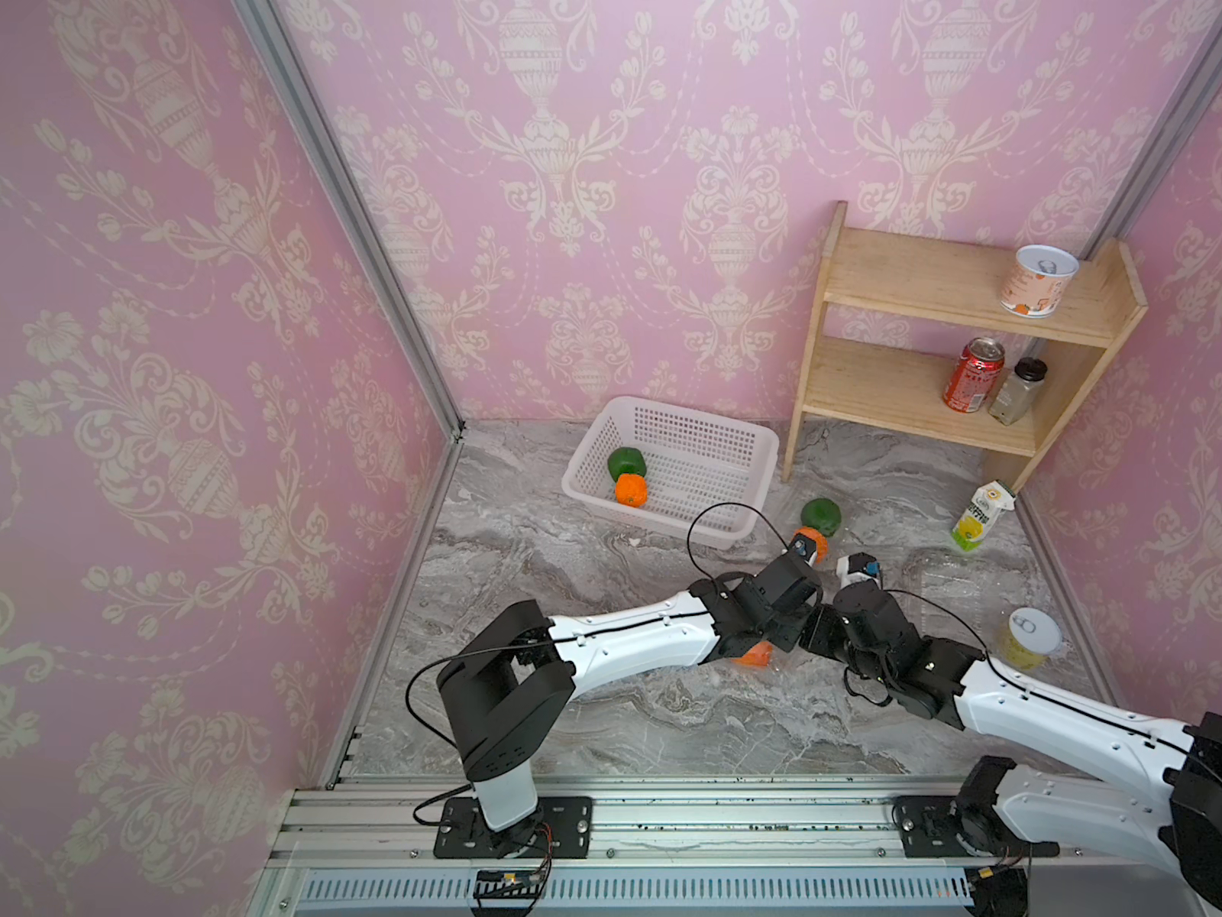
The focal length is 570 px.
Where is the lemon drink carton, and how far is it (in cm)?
(974, 522), 97.4 cm
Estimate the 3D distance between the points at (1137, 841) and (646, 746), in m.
0.568
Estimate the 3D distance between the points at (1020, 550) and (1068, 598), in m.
0.117
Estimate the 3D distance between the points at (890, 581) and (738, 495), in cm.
31.6
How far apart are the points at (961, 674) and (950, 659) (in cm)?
3.5
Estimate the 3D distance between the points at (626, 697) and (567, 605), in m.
0.190
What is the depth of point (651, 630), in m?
0.540
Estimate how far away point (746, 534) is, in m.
0.931
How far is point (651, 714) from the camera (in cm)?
85.0
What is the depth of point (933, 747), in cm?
82.1
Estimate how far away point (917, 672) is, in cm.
60.8
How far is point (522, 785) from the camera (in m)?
0.590
